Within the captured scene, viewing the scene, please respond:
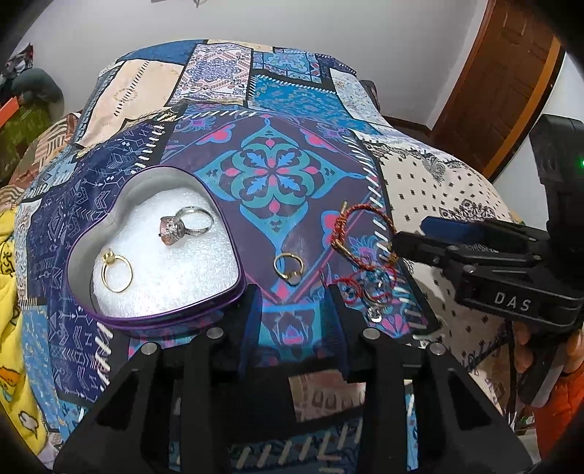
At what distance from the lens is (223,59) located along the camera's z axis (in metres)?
0.43

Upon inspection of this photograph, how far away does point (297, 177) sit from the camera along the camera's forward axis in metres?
0.17

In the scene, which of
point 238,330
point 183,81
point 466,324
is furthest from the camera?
point 183,81

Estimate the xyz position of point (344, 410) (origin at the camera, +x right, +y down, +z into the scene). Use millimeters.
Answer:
(27, 92, 89)

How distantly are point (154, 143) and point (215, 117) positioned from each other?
6.6 centimetres

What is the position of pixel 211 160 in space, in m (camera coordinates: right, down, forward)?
(-0.064, -0.059, 0.162)

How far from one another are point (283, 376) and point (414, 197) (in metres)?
0.20

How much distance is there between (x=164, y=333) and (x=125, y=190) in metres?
0.09

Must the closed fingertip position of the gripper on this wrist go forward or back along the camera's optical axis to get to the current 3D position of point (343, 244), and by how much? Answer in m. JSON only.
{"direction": "forward", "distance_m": 0.028}

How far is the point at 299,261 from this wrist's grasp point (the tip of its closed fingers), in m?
0.02

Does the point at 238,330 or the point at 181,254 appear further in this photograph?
the point at 181,254

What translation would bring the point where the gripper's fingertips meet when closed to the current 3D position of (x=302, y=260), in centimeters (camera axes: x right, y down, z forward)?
(0.7, -1.8, 1.3)

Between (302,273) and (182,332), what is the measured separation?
0.260 feet

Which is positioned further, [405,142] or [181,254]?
[405,142]

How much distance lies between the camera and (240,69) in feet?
1.40

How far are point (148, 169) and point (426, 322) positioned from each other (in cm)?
21.2

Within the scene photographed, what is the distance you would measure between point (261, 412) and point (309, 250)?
10.4 cm

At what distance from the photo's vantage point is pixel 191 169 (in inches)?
6.10

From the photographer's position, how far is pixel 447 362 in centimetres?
5.3

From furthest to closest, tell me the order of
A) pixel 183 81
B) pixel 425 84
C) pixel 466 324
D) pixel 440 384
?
pixel 425 84, pixel 183 81, pixel 466 324, pixel 440 384

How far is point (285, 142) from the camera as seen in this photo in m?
0.18

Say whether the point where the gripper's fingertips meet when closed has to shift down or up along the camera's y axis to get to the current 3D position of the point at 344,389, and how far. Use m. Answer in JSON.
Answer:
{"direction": "down", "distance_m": 0.049}

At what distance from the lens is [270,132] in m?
0.19

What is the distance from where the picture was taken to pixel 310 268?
0.466ft

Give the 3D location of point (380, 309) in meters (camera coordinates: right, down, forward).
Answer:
(0.059, 0.050, 0.136)

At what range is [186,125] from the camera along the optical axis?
17.9 cm

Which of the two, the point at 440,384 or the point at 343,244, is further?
the point at 343,244
